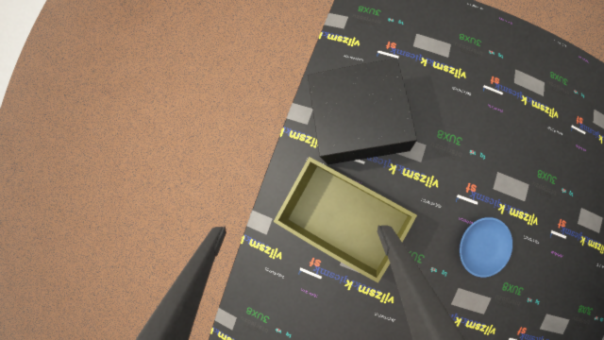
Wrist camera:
To bring the fingertips to the bowl at <486, 246>, the gripper must move 30.2 cm to the right, 18.5 cm down and 20.9 cm forward.
The depth at the point at <411, 235> is 44.8 cm.
Lining my fingers up with the bin at <342, 218> takes a sideways move of 6.3 cm to the right.
The point at <411, 235> lies to the gripper's right.
In the gripper's forward direction, the gap from the tips to the bin at <342, 218> measures 28.5 cm.
